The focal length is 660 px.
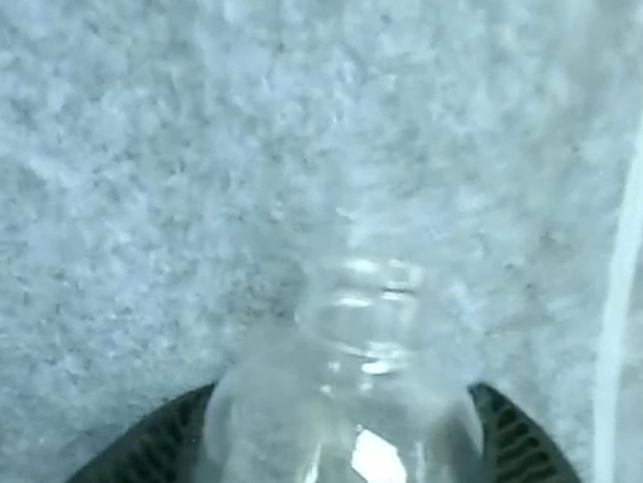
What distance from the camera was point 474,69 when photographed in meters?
0.099

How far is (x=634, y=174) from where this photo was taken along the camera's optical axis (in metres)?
0.103

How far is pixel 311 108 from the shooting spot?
0.100 meters

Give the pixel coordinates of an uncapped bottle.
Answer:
(353,439)

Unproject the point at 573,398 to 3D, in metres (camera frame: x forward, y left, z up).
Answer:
(0.113, -0.043, -0.027)

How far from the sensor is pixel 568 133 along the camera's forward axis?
101 millimetres

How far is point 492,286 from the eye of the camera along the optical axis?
108mm

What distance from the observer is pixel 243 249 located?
4.17 inches

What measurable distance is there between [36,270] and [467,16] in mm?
77

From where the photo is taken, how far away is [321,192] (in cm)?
10.3

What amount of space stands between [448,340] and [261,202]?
37 mm

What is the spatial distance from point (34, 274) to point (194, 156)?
0.110 feet

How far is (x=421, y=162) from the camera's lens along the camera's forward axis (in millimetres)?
102

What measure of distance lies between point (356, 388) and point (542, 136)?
0.048 meters

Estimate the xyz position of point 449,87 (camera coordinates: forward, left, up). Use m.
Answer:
(0.099, -0.019, 0.022)
